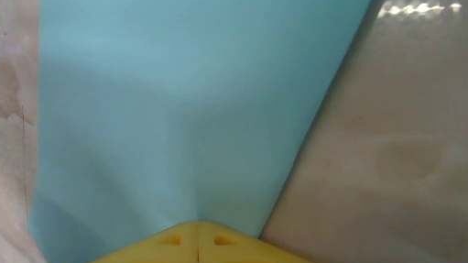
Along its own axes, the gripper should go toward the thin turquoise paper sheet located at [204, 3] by 0.00 m right and 0.06 m up.
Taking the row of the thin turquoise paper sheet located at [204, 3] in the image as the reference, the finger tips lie below it.
